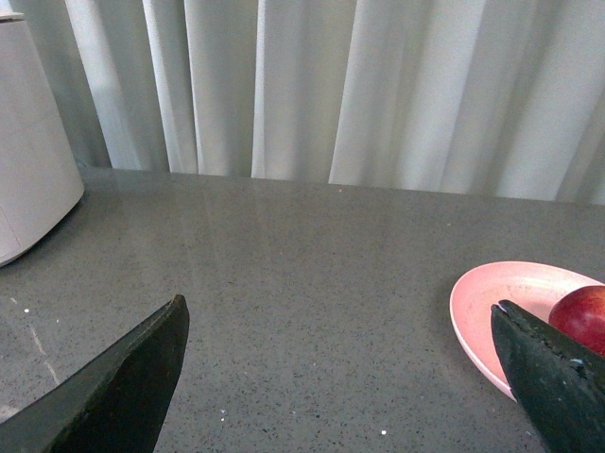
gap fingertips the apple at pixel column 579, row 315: 0.36 metres.
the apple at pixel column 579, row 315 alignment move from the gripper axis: Right by 0.25 metres / down by 0.17 metres.
